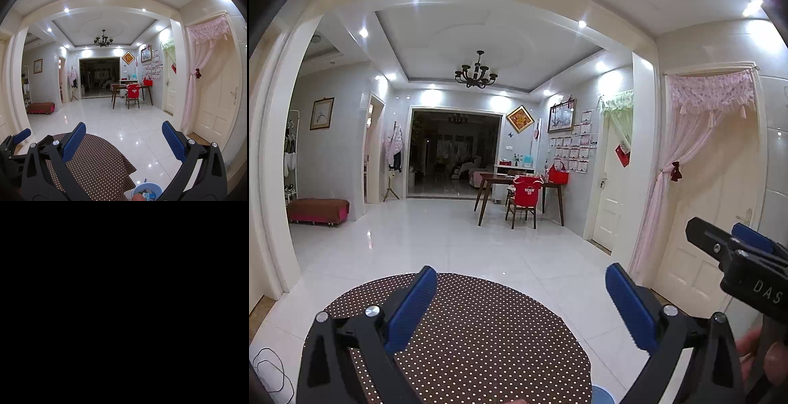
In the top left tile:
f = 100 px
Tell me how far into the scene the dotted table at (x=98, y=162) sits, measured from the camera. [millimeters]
373 millimeters from the camera.
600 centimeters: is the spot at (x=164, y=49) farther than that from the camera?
no
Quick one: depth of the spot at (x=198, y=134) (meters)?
Maybe 1.418 meters.
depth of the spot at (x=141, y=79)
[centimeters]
Looks like 451.1 centimeters.
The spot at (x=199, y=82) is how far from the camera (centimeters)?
It's about 134.5 centimeters away.
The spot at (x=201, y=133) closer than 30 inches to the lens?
no
